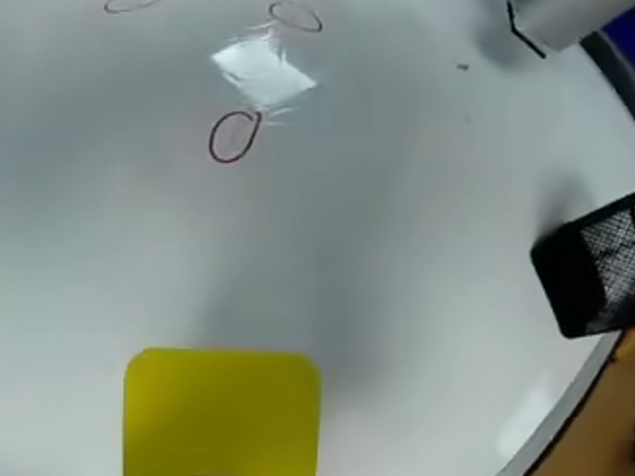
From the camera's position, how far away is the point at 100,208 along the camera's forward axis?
197 millimetres

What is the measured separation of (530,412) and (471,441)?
2.19 inches

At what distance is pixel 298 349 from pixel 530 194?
0.222 metres

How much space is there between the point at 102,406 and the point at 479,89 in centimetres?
35.5

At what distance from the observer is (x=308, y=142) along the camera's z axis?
0.246 m

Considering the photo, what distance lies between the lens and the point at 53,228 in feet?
0.610

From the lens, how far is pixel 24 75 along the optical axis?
0.214 m

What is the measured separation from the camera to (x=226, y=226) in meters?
0.212

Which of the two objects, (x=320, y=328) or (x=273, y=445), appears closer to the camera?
(x=273, y=445)

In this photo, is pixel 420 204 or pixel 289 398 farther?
pixel 420 204

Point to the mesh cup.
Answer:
(598, 257)

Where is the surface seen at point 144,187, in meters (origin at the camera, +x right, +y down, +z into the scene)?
(-0.091, -0.030, 0.208)

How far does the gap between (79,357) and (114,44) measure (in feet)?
0.686

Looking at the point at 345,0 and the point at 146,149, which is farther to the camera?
the point at 345,0

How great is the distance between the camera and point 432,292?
0.235 meters

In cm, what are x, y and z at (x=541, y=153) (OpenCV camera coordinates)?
(19.7, -8.2, 31.9)

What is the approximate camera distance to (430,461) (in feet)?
0.664

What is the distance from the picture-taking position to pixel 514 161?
301mm
